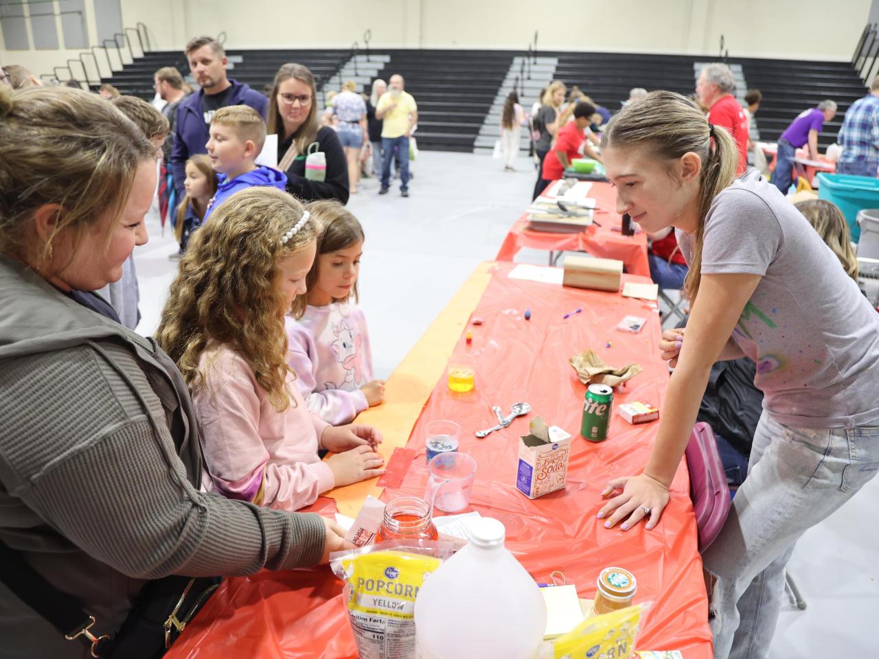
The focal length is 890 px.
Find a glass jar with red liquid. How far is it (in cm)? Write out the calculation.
Location: (407, 520)
Opposite edges: (382, 522), (432, 519)
Apparent span = sqrt((432 - 382)^2 + (522 - 519)^2) = 50 px
Actual span ≈ 7.5 cm
Distance from the camera = focal length * actual span / apparent span = 890 * 7.5 / 50 = 133.5 cm
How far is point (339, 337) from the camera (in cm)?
209.3
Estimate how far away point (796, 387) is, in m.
1.55
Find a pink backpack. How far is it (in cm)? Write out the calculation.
Location: (706, 484)
Opposite edges: (702, 422), (706, 548)
Apparent span = sqrt((706 - 702)^2 + (548 - 422)^2) = 126 px
Actual span ≈ 23.2 cm
Distance from the camera = focal length * actual span / apparent span = 890 * 23.2 / 126 = 163.9 cm
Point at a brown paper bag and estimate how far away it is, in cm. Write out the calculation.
Location: (601, 370)
Opposite edges: (571, 364), (636, 374)
Apparent span = sqrt((636 - 571)^2 + (374 - 364)^2) = 66 px
Actual span ≈ 15.6 cm
Distance from the camera = focal length * actual span / apparent span = 890 * 15.6 / 66 = 210.4 cm
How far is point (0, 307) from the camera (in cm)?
103.8
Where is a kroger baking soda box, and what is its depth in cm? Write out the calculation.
Location: (542, 460)
Opposite edges: (535, 498), (549, 426)
Apparent span = sqrt((549 - 535)^2 + (498 - 426)^2) = 73 px
Actual span ≈ 13.2 cm
Distance from the camera = focal length * actual span / apparent span = 890 * 13.2 / 73 = 160.9 cm
